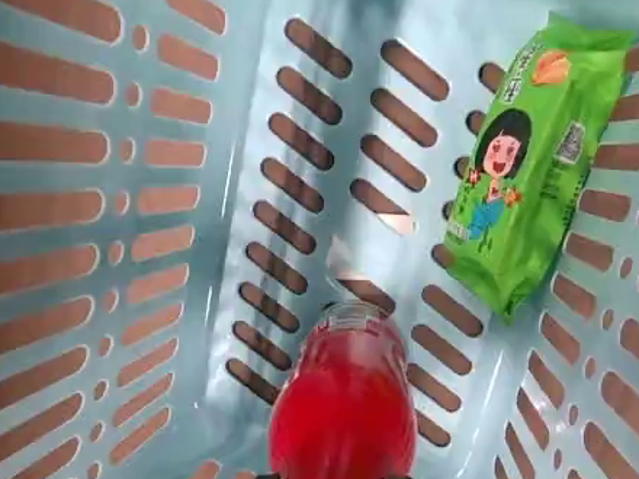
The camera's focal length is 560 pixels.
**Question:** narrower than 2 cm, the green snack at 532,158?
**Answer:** No

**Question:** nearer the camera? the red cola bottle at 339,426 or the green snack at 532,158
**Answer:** The red cola bottle

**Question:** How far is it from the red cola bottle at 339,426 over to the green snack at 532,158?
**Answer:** 13.5 cm

